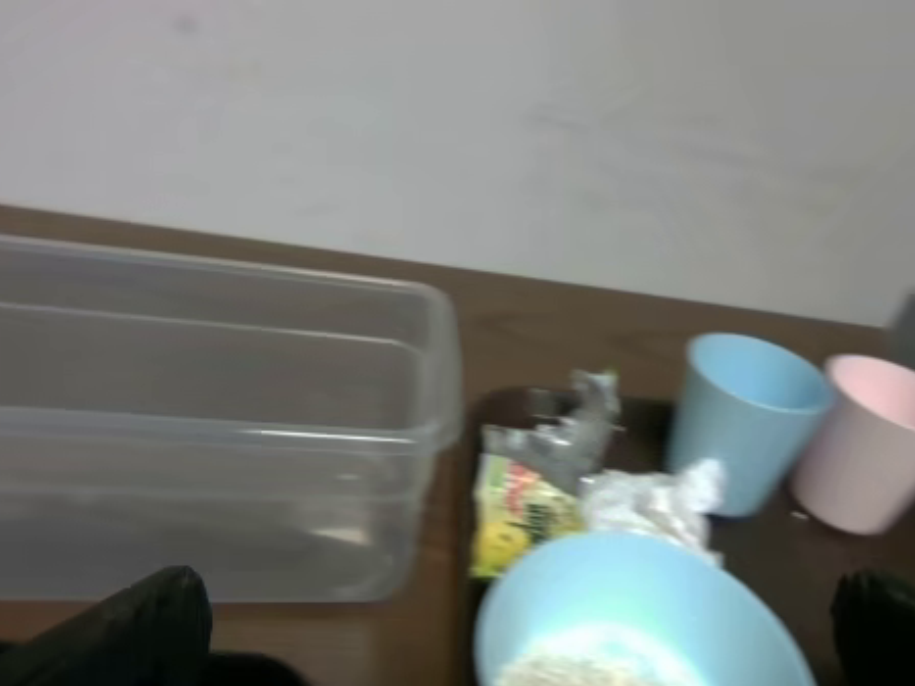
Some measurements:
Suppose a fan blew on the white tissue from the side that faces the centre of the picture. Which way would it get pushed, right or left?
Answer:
right
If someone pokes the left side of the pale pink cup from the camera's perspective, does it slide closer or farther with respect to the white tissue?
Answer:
farther
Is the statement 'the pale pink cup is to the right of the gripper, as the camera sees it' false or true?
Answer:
true
